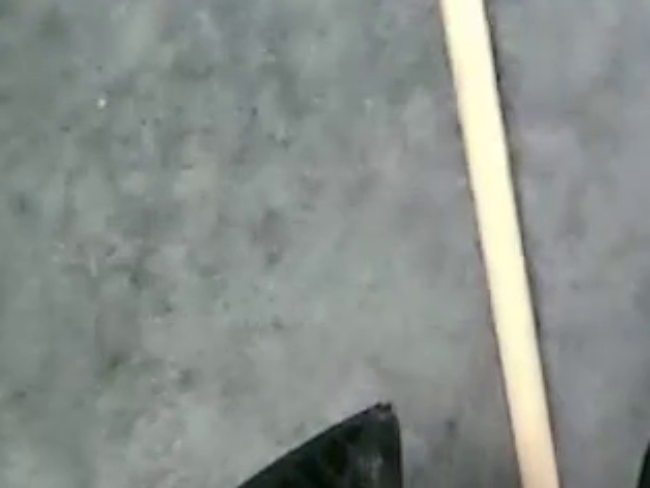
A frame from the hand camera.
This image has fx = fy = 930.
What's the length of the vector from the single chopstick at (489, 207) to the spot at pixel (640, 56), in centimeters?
Approx. 3.2 centimeters.
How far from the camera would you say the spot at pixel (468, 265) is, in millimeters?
Approx. 138 millimeters.
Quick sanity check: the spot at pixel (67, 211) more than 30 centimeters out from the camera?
No.
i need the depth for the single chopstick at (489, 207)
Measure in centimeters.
Approx. 13.5 centimeters.
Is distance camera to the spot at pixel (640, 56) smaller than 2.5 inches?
No.
